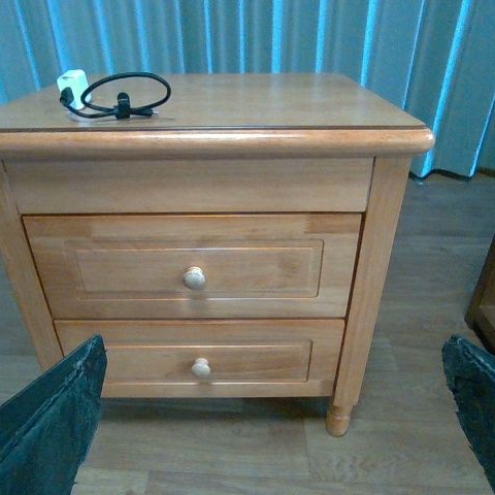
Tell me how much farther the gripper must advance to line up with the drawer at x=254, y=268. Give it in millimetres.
Roughly 331mm
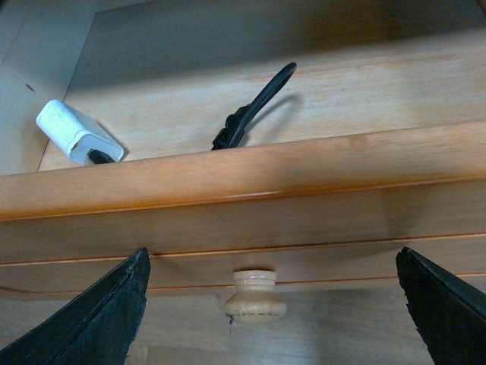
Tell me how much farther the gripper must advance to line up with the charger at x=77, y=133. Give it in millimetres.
Roughly 112mm
